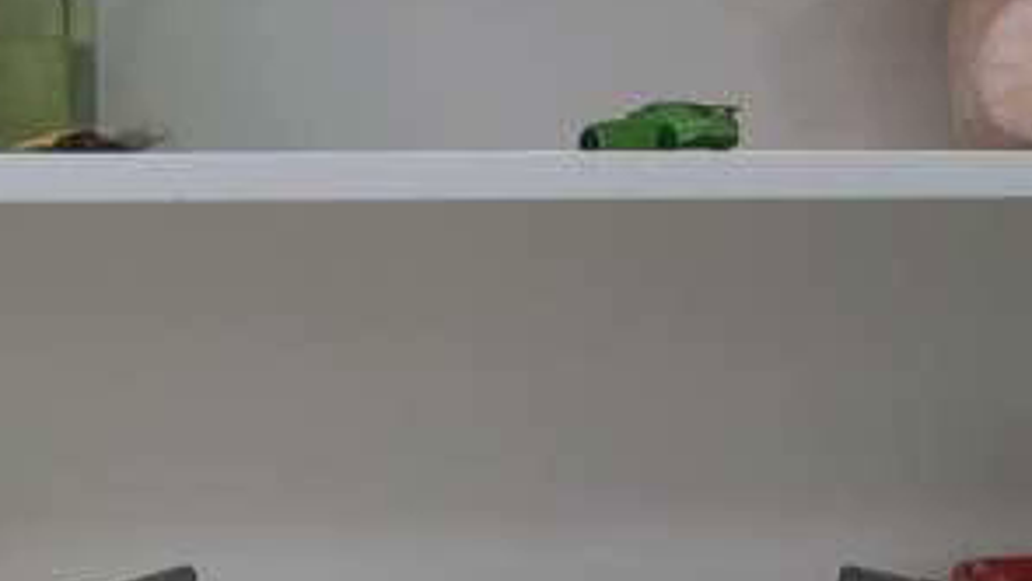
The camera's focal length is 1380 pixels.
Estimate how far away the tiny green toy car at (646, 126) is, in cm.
66.7
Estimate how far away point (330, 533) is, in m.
0.78
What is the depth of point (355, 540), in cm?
78.0
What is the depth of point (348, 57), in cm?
76.0
